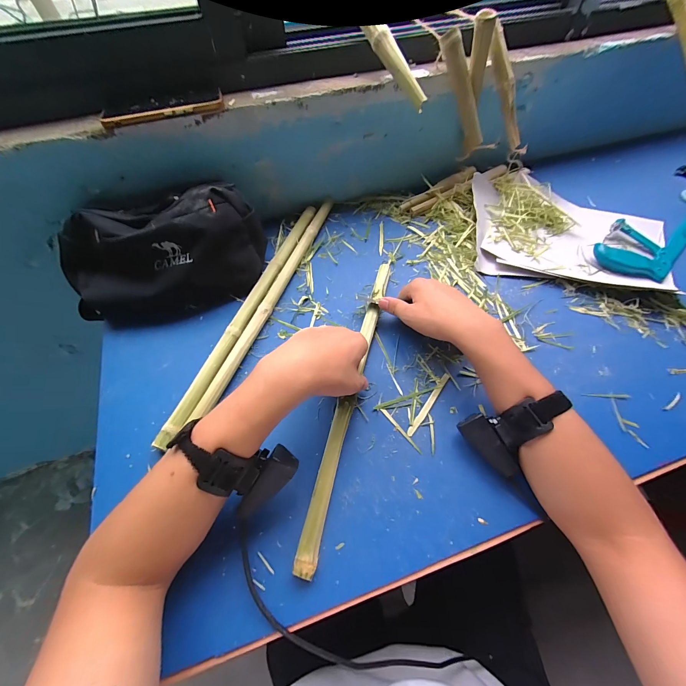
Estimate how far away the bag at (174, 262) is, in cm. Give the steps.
Edge pixels: (65, 278), (265, 235)
Actual size ≈ 30.9 cm
Size in the image = sqrt((265 - 65)^2 + (278 - 235)^2) = 205 px
Focal length ≈ 300 px
Distance = focal length * actual size / size in the image = 300 * 30.9 / 205 = 45.2 cm
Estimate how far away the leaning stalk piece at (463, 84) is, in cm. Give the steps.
Edge pixels: (448, 30), (474, 150)
Actual size ≈ 20.3 cm
Size in the image = sqrt((474 - 448)^2 + (150 - 30)^2) = 123 px
Distance = focal length * actual size / size in the image = 300 * 20.3 / 123 = 49.5 cm
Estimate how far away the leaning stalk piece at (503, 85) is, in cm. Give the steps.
Edge pixels: (494, 30), (518, 146)
Actual size ≈ 19.9 cm
Size in the image = sqrt((518 - 494)^2 + (146 - 30)^2) = 118 px
Distance = focal length * actual size / size in the image = 300 * 19.9 / 118 = 50.6 cm
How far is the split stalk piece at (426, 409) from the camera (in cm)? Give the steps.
Edge pixels: (448, 373), (408, 436)
Actual size ≈ 9.8 cm
Size in the image = sqrt((448 - 408)^2 + (436 - 373)^2) = 75 px
Distance = focal length * actual size / size in the image = 300 * 9.8 / 75 = 39.2 cm
